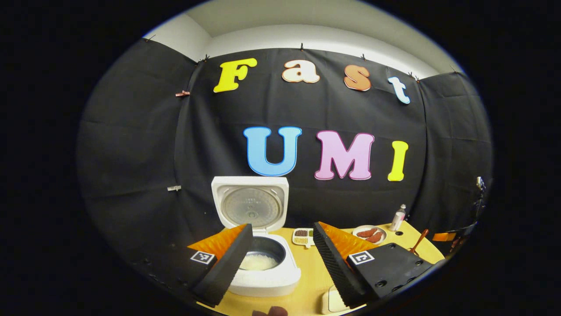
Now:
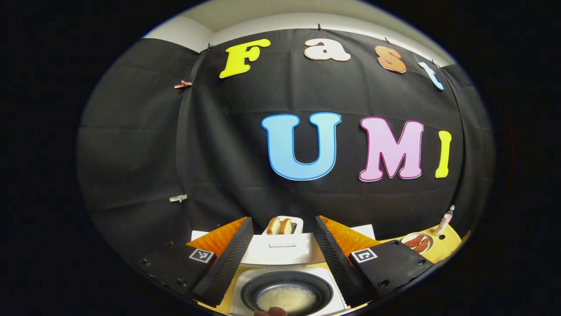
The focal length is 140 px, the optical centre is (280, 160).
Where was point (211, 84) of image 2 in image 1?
[206, 96]
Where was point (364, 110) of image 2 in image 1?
[321, 125]
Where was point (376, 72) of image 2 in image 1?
[338, 92]
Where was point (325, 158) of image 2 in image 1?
[288, 160]
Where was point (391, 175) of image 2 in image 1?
[341, 176]
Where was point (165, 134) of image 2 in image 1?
[167, 135]
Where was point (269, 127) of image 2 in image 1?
[248, 136]
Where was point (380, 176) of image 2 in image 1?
[331, 176]
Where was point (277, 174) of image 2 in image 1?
[253, 171]
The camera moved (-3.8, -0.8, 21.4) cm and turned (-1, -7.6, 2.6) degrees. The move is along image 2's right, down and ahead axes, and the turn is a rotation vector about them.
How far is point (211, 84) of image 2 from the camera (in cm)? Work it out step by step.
In image 1: (206, 96)
Lens distortion: too large to triangulate
Depth by eye ≈ 58.9 cm
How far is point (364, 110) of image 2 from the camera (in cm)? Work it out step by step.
In image 1: (321, 125)
Lens distortion: too large to triangulate
Depth by eye ≈ 48.2 cm
